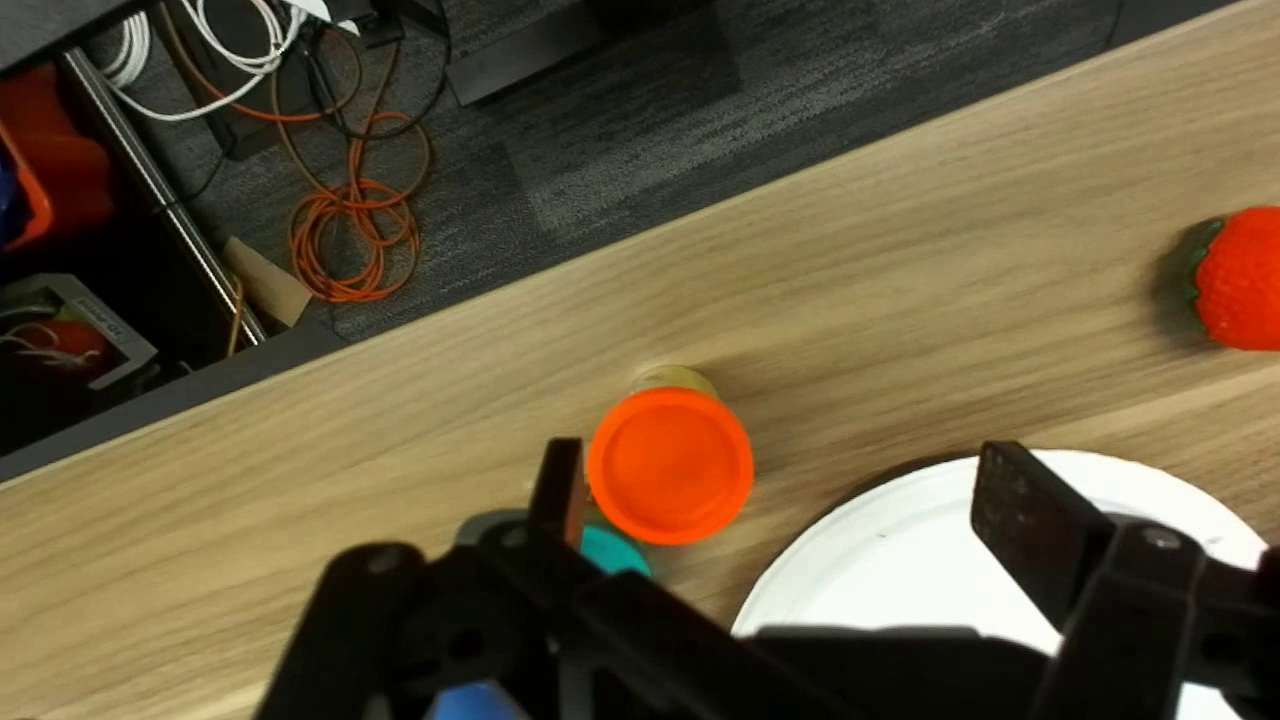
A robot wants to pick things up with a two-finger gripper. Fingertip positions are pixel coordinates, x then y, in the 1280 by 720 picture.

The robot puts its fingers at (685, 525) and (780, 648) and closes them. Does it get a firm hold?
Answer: No

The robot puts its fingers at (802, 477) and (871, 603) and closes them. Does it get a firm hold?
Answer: Yes

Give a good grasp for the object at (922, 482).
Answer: [[804, 475], [874, 595]]

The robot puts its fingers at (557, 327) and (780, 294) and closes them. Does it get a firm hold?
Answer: No

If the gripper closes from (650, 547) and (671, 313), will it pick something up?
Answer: Yes

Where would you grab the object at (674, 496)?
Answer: [[575, 431], [775, 441]]

